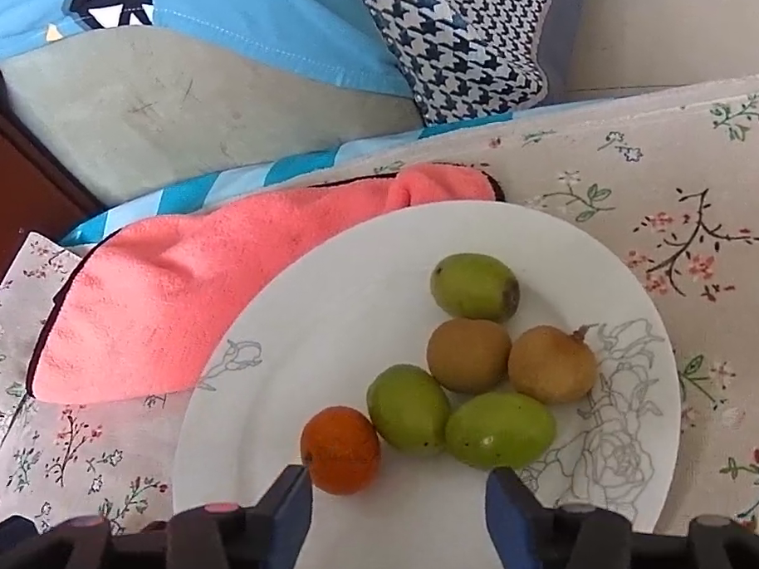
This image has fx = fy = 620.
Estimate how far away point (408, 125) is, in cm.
38.9
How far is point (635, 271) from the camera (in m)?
0.233
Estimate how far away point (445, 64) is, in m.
0.428
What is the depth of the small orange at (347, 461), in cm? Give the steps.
Actual size ~ 3.2 cm
Edge pixels: (322, 409), (361, 491)
Size in pixels = sqrt((361 - 322)**2 + (491 - 409)**2) = 91 px
Depth = focal length * actual size / size in pixels = 620 * 3.2 / 91 = 21.8 cm
